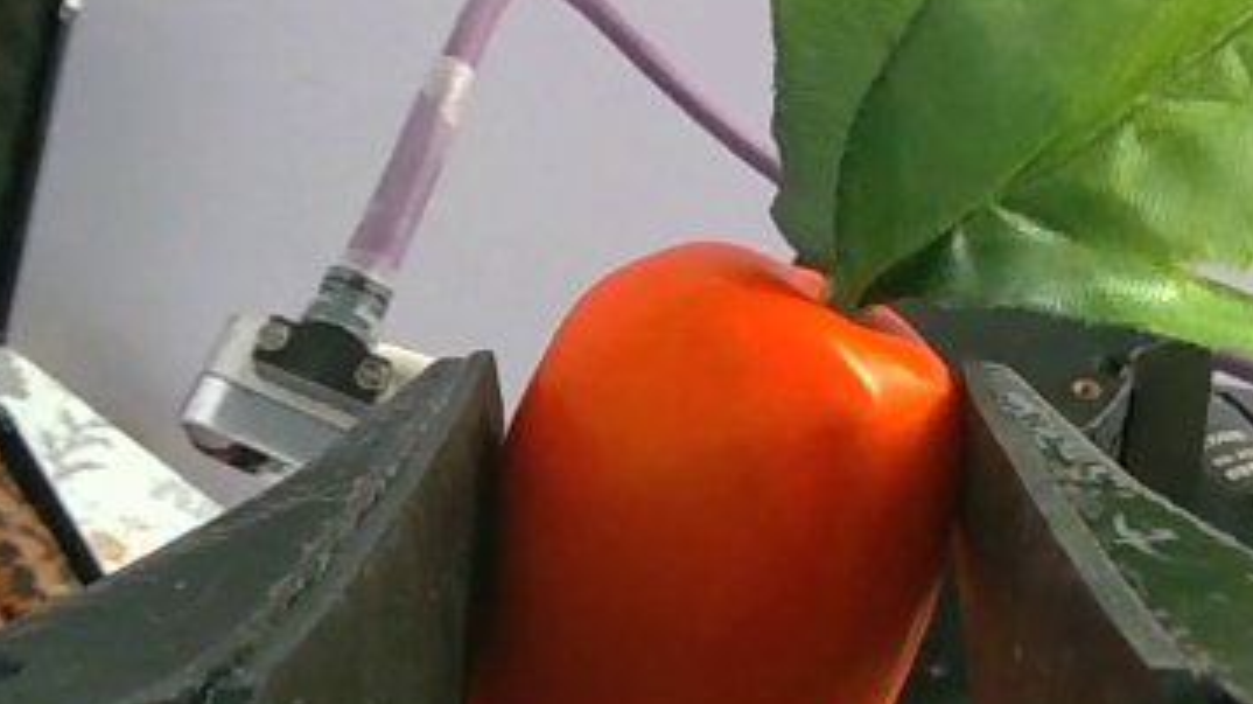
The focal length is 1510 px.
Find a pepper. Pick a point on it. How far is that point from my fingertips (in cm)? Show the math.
Where the fingertips would meet: at (716, 398), depth ≈ 14.9 cm
Pepper: at (726, 488), depth ≈ 12.3 cm
Forward = object depth − fingertip depth = 12.3 − 14.9 = -2.6 cm
Right of the fingertips ≈ 0.1 cm
Down from the fingertips ≈ 0.4 cm
Straight-line distance = √(forward² + right² + down²) = √((-2.6)² + 0.1² + 0.4²) = 2.6 cm
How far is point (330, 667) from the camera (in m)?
0.087
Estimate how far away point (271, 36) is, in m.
0.823
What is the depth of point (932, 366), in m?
0.134
